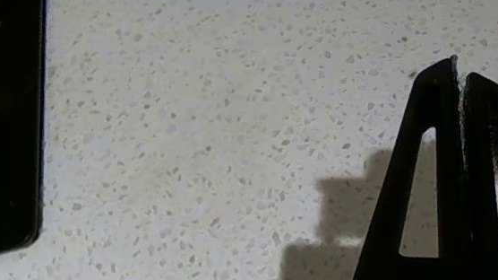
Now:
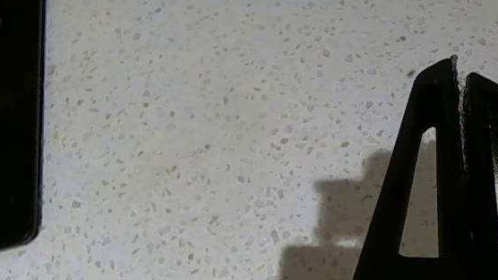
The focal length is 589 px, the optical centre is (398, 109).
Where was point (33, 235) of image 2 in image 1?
[34, 238]
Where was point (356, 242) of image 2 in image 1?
[357, 243]
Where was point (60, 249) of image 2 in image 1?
[61, 251]
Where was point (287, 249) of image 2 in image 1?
[289, 251]
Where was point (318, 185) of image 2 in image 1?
[319, 186]
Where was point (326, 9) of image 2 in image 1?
[327, 10]
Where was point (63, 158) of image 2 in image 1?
[63, 160]
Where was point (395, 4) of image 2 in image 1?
[396, 4]
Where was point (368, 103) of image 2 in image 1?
[370, 104]
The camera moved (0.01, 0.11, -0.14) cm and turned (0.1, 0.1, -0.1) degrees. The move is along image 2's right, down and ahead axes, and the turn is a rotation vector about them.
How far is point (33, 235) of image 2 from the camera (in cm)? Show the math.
Match in image 1: (34, 238)
Lens distortion: small
Without the rotation = (34, 238) rotated by (-0.1, -0.1, 0.1) degrees = (32, 239)
Shift in y = 239 - 235 = 4 px, too small to triangulate
Depth by eye ≈ 27.9 cm
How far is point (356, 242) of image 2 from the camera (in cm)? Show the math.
Match in image 1: (357, 243)
Lens distortion: small
Without the rotation = (357, 243) rotated by (-0.1, -0.1, 0.1) degrees = (356, 244)
Shift in y = 244 - 242 = 2 px, too small to triangulate
Depth by eye ≈ 26.9 cm
